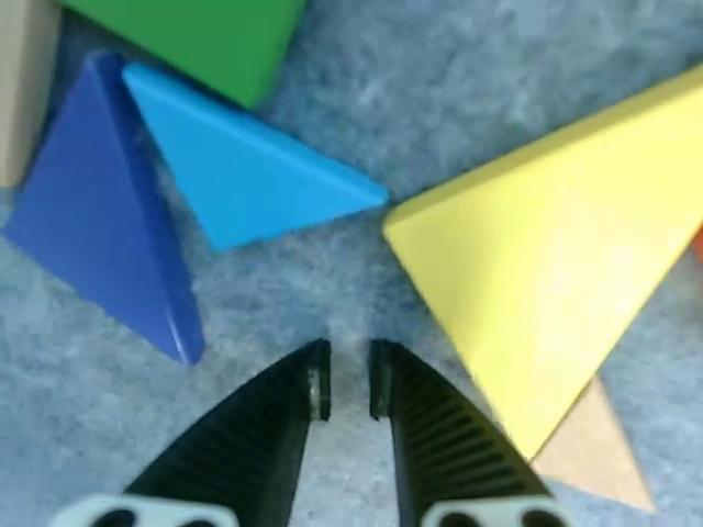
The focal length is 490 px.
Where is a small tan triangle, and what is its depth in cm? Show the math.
Location: (587, 455)
Edges: (553, 477), (628, 442)
Size in the image = sqrt((628 - 553)^2 + (477 - 442)^2) = 83 px
Physical size: about 2.0 cm
Depth = focal length * physical size / size in the image = 490 * 2.0 / 83 = 11.8 cm
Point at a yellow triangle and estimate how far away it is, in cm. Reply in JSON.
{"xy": [538, 253], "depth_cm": 9.0}
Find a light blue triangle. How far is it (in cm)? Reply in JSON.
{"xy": [253, 183], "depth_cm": 9.2}
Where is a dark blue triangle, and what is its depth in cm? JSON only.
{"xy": [89, 219], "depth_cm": 10.3}
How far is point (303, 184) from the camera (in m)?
0.090
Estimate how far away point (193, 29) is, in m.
0.077
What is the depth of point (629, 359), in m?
0.106
